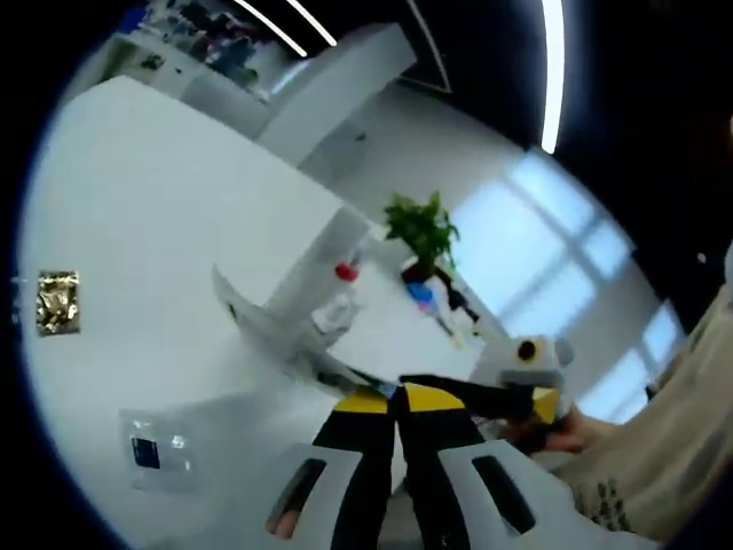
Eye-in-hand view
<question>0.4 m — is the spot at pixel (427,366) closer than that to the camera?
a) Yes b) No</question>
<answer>b</answer>
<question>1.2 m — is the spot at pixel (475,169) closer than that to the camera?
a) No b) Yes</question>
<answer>a</answer>
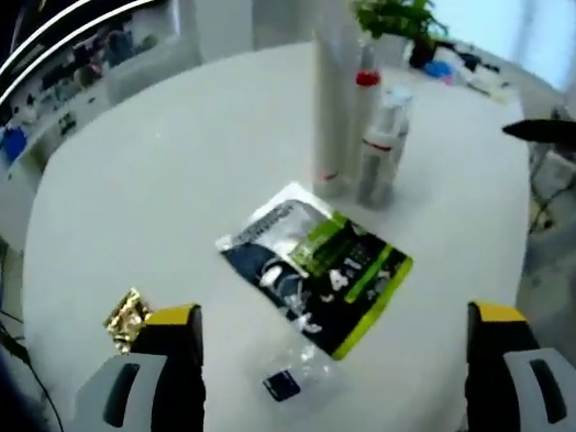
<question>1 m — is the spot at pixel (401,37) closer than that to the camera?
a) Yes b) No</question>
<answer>a</answer>
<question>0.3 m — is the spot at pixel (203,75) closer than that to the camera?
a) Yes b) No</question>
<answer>b</answer>
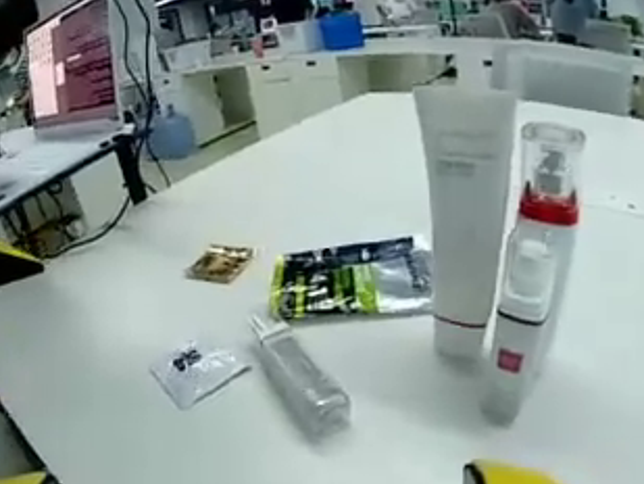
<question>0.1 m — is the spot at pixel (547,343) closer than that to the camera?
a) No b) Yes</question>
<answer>a</answer>
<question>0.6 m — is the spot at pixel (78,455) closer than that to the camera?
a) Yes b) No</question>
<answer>a</answer>
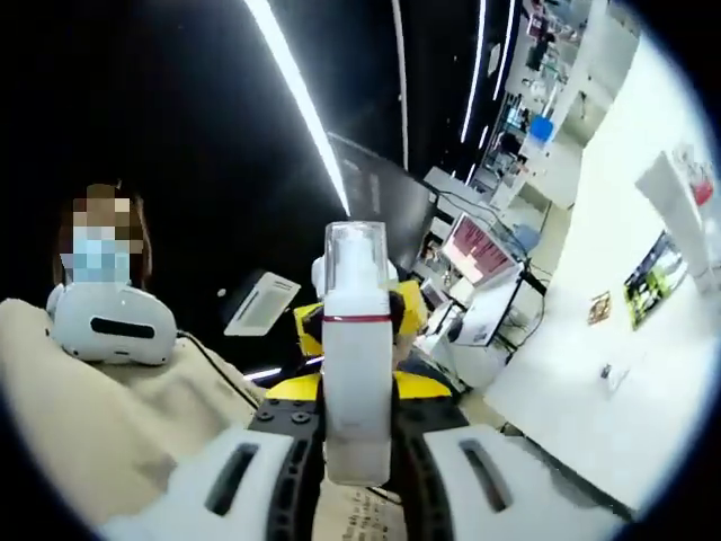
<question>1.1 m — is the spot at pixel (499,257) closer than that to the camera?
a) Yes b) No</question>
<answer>a</answer>
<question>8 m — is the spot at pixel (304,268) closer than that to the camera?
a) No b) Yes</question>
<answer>b</answer>
